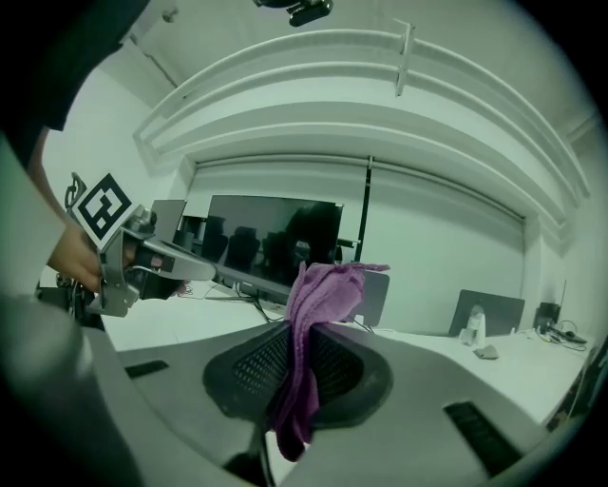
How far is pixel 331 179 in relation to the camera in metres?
0.925

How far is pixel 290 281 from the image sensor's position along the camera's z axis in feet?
1.626

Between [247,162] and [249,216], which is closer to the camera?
[249,216]

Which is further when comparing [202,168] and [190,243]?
[202,168]

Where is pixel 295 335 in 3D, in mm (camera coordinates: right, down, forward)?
(-6, 66, 99)

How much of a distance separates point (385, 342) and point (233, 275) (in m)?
0.599

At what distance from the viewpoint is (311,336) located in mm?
98

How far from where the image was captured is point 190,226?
4.079 ft

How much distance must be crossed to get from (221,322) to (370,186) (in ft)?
3.499

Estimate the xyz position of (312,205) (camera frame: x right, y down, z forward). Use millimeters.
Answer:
(27, -145, 491)

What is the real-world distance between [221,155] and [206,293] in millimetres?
1182

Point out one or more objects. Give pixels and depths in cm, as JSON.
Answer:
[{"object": "cloth", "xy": [318, 286], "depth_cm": 11.0}]

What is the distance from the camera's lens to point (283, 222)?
0.511 metres

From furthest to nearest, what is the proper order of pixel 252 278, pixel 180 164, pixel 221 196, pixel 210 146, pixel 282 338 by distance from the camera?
pixel 180 164 > pixel 210 146 > pixel 221 196 > pixel 252 278 > pixel 282 338

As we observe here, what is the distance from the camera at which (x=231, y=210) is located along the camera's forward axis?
572mm

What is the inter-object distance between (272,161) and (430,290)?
145.2 cm

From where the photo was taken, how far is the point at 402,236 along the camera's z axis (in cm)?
79.3

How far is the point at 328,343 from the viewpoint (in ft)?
0.259
